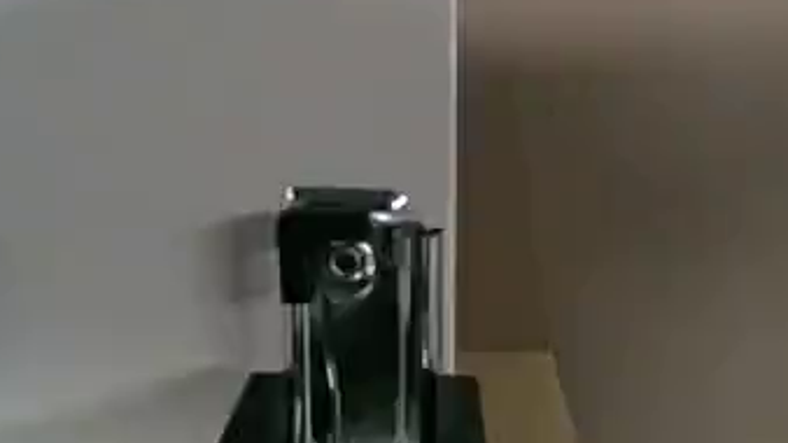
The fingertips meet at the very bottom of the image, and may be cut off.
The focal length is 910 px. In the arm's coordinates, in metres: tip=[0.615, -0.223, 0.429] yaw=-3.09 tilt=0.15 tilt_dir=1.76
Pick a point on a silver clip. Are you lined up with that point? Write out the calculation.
Silver clip: at (350, 362)
Going straight down, the gripper lands at: (366, 422)
Offset right in the image ≈ -0.002 m
Offset up in the image ≈ 0.016 m
Image right, in the arm's axes = (cos(yaw), sin(yaw)) = (cos(-3.09), sin(-3.09)) = (-0.999, -0.052)
Image up, in the arm's axes = (-sin(yaw), cos(yaw)) = (0.052, -0.999)
Move = offset right × image right + offset up × image up = -0.002 × (-0.999, -0.052) + 0.016 × (0.052, -0.999) = (0.003, -0.016) m
New position = tip + move = (0.615, -0.223) + (0.003, -0.016) = (0.618, -0.239) m
Length of the move = √(0.003² + (-0.016)²) = 0.016 m
Lined up (within 0.02 m)? 0.016 < 0.02, so yes
